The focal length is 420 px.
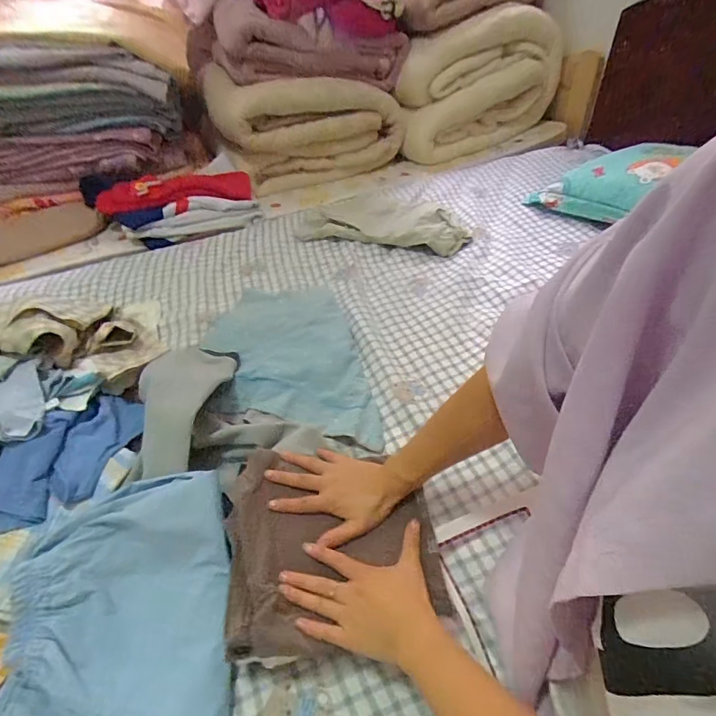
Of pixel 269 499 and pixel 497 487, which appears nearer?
pixel 269 499

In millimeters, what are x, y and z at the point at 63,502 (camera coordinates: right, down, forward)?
(-346, 169, 496)

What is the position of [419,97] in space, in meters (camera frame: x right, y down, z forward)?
(0.177, -0.746, 1.208)

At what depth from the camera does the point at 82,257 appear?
40.56 inches

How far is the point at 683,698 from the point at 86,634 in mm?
478

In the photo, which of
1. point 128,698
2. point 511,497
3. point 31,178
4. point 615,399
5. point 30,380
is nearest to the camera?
point 615,399

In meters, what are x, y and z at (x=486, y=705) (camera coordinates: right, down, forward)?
(0.078, 0.211, 0.257)

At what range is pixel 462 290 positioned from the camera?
2.592ft

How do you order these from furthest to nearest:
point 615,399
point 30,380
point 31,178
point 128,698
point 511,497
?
point 31,178, point 30,380, point 511,497, point 128,698, point 615,399

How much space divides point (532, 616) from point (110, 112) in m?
1.380

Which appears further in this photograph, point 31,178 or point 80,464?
point 31,178

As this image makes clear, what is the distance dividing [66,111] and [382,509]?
1257 mm

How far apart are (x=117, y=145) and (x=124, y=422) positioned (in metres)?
0.907

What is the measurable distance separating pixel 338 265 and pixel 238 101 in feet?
2.534

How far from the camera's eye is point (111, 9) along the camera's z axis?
1.109 meters

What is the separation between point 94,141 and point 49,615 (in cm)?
115.7

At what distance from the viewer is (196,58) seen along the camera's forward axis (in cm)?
129.7

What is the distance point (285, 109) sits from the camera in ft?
4.146

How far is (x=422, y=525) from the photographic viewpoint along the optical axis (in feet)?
1.436

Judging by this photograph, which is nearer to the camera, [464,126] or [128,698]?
[128,698]

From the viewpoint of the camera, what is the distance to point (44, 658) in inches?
15.29

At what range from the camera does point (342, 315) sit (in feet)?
2.432

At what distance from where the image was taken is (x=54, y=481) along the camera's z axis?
503 mm
